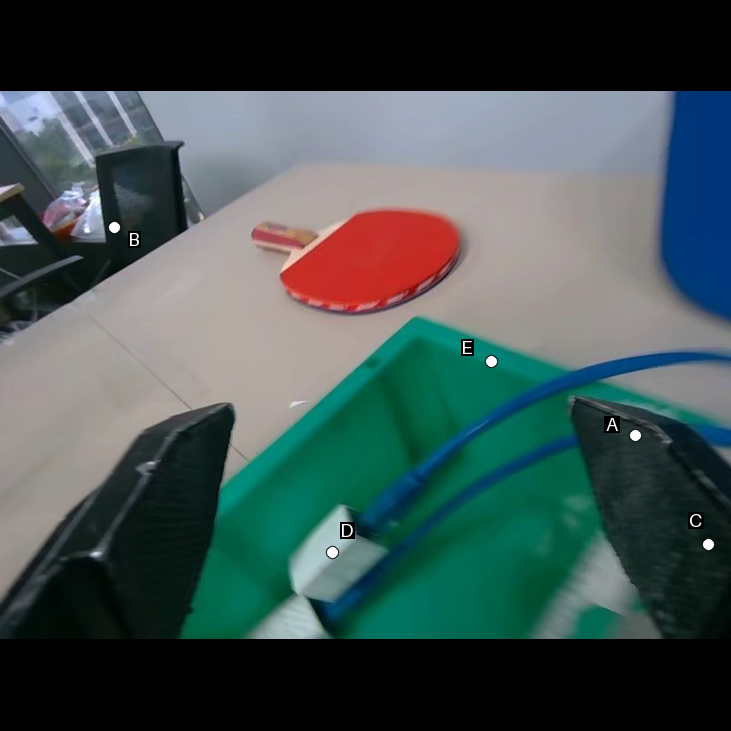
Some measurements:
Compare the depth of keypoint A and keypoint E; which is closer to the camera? keypoint A
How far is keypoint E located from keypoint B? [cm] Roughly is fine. 116 cm
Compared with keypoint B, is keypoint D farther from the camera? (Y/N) N
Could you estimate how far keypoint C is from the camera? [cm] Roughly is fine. 6 cm
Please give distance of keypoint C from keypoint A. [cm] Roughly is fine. 2 cm
